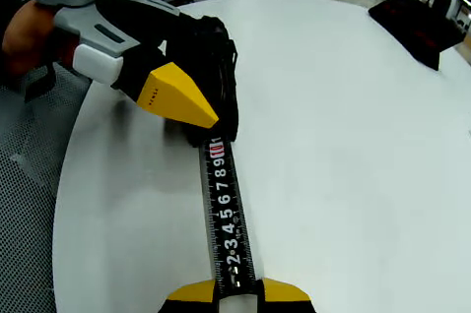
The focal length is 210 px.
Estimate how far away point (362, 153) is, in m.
0.15
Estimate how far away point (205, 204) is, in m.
0.15
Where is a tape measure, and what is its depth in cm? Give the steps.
Position in the image: (229, 240)
Opposite edges: (206, 220), (244, 213)
Span in the image = sqrt((244 - 206)**2 + (220 - 213)**2) = 39 px
Actual span ~ 2.4 cm
Depth = focal length * actual span / span in the image = 210 * 2.4 / 39 = 12.9 cm
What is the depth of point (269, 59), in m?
0.22
